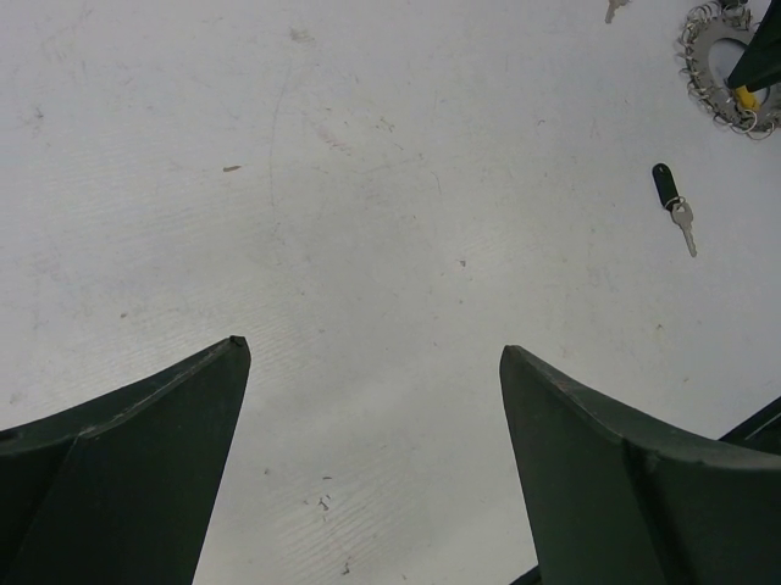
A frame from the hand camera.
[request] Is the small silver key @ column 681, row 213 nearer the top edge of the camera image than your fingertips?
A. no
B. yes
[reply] B
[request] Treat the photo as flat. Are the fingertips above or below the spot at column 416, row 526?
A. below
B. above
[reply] B
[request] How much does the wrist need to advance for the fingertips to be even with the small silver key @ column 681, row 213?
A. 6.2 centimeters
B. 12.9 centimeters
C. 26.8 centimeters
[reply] C
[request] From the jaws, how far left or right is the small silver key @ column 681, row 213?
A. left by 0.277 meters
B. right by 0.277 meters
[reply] B
